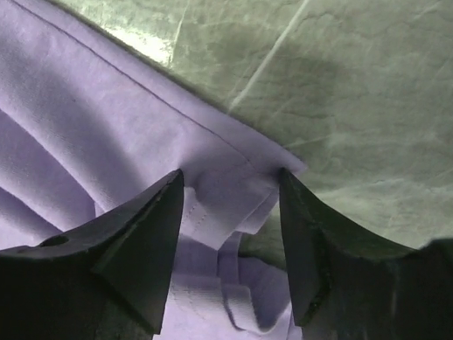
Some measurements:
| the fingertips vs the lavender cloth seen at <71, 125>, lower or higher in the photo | lower |
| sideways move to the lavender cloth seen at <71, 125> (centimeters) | left: 6.5 |
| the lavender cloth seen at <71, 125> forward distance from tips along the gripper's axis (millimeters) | 11 |
